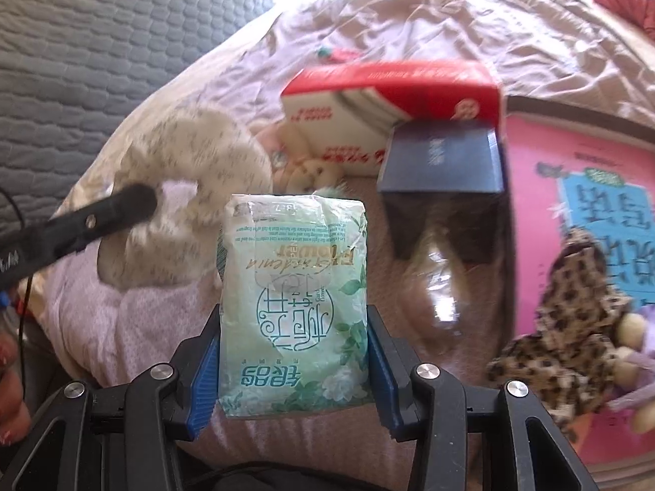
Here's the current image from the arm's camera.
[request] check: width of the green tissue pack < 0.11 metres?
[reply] yes
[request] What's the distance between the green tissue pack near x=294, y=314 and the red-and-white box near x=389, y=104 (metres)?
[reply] 0.176 metres
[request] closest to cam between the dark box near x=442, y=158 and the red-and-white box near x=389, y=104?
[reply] the dark box
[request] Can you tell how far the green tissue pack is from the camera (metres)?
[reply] 0.093 metres
